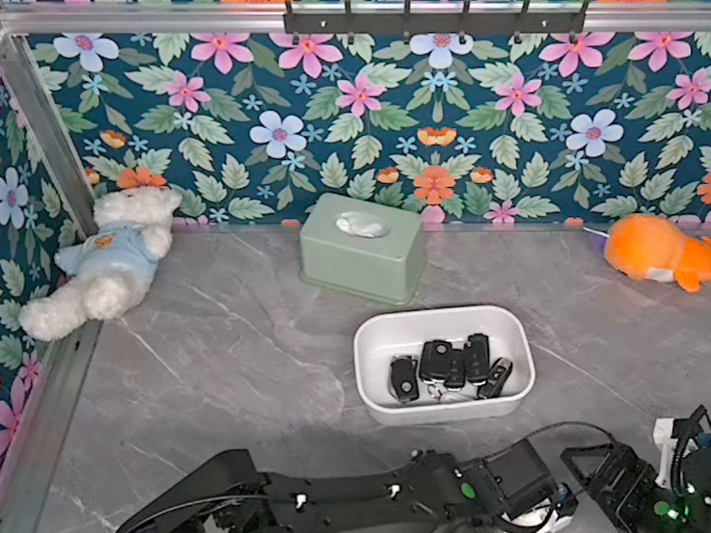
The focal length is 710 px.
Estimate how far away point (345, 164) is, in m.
1.167
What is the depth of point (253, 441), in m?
0.972
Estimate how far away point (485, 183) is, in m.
1.196
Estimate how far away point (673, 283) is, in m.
1.111
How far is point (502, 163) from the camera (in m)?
1.167
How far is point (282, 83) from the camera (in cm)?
104.5
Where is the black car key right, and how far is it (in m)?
(478, 352), 1.026 m
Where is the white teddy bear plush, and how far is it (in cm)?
(114, 265), 107.2 cm
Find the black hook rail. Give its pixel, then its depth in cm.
(408, 24), 93.5 cm
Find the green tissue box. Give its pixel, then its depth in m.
(370, 247), 1.086 m
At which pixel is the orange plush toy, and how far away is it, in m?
(639, 245), 1.104 m
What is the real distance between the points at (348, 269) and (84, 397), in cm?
42.9
